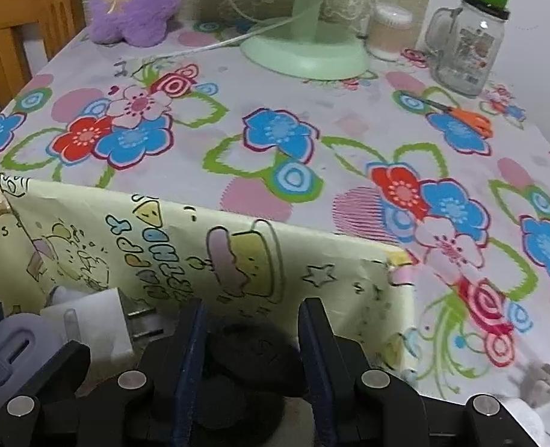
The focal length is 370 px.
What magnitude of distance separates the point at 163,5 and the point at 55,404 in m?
0.48

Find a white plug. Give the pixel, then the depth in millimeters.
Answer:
(101,322), 159 millimeters

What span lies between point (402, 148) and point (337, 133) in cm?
6.7

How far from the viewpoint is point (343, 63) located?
42.1 cm

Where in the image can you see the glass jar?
(469, 45)

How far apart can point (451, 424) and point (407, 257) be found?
7.7cm

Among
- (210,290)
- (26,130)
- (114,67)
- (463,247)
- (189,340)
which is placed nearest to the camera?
(189,340)

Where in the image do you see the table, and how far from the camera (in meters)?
(315,141), 0.329 meters

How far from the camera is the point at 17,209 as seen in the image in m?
0.15

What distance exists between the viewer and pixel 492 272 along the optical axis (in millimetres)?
260

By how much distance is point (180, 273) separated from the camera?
0.531ft

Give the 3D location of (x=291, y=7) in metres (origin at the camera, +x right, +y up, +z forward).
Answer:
(0.030, 0.332, 0.502)

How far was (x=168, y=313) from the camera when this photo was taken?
18.7 centimetres

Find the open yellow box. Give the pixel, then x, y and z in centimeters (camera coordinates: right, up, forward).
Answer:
[231,252], at (-1.7, -1.2, 14.7)

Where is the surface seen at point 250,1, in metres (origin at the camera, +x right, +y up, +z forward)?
(-0.034, 0.341, 0.496)

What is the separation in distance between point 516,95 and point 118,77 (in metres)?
0.70

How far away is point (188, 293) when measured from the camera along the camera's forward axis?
0.17m

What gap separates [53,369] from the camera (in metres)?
0.10

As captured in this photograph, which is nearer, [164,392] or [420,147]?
[164,392]

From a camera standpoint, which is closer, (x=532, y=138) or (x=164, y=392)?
(x=164, y=392)

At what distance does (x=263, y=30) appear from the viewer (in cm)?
43.0
